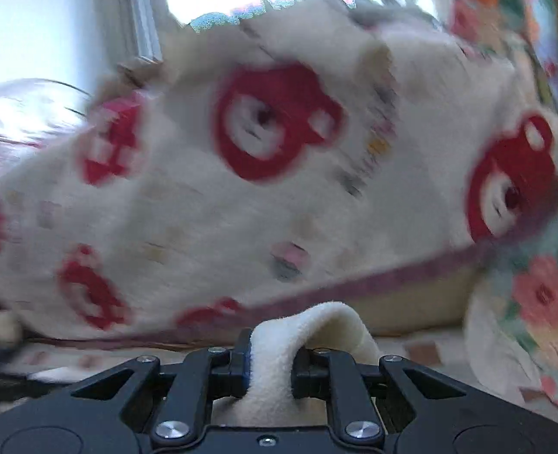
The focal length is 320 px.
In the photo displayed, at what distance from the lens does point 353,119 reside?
0.52m

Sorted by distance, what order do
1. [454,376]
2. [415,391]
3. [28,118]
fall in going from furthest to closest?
[28,118] > [454,376] > [415,391]

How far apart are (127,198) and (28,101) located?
50.71 inches

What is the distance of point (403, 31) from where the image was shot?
1.555 ft

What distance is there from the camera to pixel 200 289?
65.0cm

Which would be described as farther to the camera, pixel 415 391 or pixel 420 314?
pixel 420 314

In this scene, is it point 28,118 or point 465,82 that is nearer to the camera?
point 465,82

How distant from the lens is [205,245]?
619 mm

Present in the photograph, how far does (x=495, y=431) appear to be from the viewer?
4.6cm

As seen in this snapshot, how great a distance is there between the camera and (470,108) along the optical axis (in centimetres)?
45.4

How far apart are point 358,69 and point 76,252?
712 millimetres

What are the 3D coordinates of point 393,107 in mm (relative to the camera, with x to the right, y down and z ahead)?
(192, -204, 498)

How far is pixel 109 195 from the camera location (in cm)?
62.3

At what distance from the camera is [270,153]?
21.86 inches

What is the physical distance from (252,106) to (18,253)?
77.6cm

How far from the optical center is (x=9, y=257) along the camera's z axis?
28.70 inches

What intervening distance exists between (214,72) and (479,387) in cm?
73.8

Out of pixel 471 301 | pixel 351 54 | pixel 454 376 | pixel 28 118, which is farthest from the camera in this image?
pixel 28 118

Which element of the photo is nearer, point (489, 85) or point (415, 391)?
point (415, 391)

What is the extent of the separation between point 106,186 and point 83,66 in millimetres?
1814

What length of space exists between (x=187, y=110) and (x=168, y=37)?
0.15m

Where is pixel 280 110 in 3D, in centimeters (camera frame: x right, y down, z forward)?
(0.4, -20.1, 53.7)

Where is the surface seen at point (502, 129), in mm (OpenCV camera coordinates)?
(376, -177, 436)
